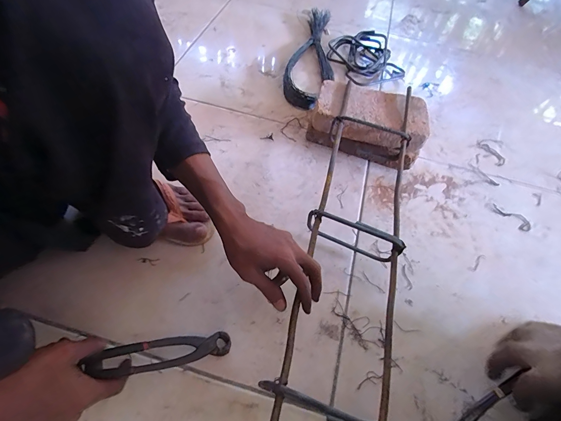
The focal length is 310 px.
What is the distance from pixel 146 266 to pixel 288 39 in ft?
2.281

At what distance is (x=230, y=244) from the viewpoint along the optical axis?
362 mm

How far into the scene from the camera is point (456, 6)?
1.031 metres

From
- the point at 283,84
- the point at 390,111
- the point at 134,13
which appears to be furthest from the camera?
the point at 283,84

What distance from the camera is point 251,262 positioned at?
1.161ft

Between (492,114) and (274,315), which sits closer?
(274,315)

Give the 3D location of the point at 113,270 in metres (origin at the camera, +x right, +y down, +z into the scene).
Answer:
(-0.249, 0.090, 0.460)

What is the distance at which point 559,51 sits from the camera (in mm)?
986

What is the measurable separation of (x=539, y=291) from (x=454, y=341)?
0.186 metres

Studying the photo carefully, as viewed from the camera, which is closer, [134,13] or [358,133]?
[134,13]

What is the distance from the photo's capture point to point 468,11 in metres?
1.033

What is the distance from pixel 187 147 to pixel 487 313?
0.501 m

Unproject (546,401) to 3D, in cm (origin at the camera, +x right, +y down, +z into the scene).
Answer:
(30.5, 21.9, 35.3)

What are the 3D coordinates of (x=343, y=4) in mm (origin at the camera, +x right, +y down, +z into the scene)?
(193, -628, 940)

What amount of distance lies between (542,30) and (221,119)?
3.715 feet

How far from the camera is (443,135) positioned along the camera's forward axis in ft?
2.262

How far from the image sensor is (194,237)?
0.487m

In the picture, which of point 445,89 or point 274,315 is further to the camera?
point 445,89

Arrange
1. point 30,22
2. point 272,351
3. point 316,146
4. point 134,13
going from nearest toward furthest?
point 30,22 < point 134,13 < point 272,351 < point 316,146

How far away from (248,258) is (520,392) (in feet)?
1.205

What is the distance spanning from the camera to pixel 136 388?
38.1cm

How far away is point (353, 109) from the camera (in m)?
0.560

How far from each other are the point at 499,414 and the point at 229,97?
0.714 meters
